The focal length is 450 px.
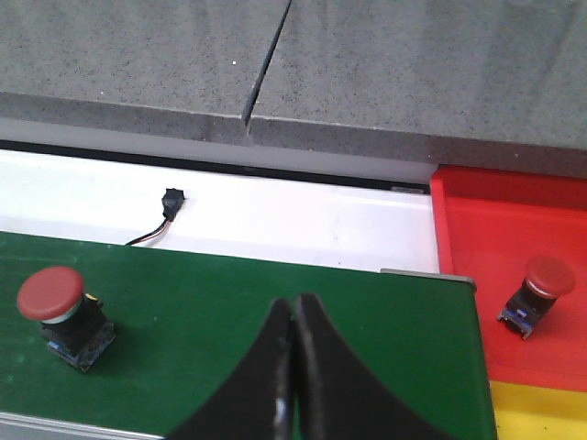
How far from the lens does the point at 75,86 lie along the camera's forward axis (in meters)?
0.52

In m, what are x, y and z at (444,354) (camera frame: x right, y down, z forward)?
(0.112, 0.105, 0.331)

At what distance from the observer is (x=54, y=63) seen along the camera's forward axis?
1.821 feet

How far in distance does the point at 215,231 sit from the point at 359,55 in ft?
0.95

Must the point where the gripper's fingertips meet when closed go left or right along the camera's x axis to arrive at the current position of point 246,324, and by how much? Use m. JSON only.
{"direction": "left", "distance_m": 0.037}

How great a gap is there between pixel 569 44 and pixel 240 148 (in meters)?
0.46

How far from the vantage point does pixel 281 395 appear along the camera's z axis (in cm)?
7.2

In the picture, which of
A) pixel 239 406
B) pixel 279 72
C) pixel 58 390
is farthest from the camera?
pixel 279 72

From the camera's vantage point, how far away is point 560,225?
510mm

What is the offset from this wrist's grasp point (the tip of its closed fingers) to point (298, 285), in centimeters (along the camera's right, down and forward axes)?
(0.4, 3.0, 25.2)

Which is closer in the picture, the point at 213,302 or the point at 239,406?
the point at 239,406

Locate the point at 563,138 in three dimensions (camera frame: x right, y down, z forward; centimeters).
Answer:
(28.0, -7.3, 46.7)

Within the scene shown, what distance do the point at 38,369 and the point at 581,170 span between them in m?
0.53

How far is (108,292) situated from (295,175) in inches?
10.95

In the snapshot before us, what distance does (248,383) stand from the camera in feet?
0.25

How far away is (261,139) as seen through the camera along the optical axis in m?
0.51

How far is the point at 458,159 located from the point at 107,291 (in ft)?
1.21

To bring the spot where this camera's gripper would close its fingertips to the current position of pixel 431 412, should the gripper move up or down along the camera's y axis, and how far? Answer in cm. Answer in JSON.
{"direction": "down", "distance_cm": 10.3}

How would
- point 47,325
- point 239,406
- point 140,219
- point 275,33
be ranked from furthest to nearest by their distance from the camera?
point 275,33 → point 140,219 → point 47,325 → point 239,406

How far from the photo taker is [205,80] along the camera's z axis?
53.4 centimetres

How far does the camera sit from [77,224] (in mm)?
503

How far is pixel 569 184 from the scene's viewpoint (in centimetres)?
49.9

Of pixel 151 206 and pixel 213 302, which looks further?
pixel 151 206

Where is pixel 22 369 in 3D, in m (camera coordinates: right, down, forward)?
(-0.188, 0.113, 0.320)

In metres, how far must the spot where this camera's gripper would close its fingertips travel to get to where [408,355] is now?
0.24

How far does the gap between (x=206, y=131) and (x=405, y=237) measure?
0.25m

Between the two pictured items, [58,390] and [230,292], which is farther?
[230,292]
